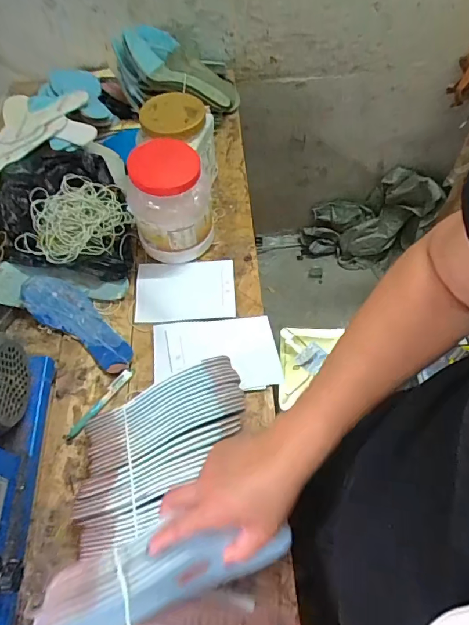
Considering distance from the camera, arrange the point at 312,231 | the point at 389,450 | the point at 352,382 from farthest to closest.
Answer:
the point at 312,231 → the point at 352,382 → the point at 389,450

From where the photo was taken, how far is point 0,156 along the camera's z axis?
943mm

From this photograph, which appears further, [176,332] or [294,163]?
[294,163]

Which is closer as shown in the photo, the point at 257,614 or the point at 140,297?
the point at 257,614

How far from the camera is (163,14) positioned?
1.014 m

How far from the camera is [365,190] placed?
1516 mm

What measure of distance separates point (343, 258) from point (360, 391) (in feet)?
4.361

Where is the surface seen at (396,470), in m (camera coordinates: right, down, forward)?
(0.114, 0.111, 0.297)

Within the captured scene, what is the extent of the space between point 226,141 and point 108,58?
0.406 m

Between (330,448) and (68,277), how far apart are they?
1.897ft

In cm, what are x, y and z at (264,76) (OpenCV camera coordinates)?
(8.3, -63.9, 114.5)

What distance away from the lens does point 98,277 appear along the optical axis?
0.759 meters

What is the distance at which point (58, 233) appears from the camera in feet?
2.550

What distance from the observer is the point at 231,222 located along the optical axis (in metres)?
0.858

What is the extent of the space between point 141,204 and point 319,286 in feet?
3.306

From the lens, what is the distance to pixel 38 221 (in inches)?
30.90

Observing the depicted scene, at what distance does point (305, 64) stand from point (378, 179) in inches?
20.79

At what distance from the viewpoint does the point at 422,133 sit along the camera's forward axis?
1.226 metres

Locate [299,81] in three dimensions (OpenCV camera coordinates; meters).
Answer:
(0.179, -0.634, 1.158)

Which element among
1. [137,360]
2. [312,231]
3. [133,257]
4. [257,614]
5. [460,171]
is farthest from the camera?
[312,231]

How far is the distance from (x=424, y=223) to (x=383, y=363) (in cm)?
122.3

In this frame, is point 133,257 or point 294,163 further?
point 294,163

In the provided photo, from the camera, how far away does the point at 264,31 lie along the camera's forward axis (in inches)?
41.38
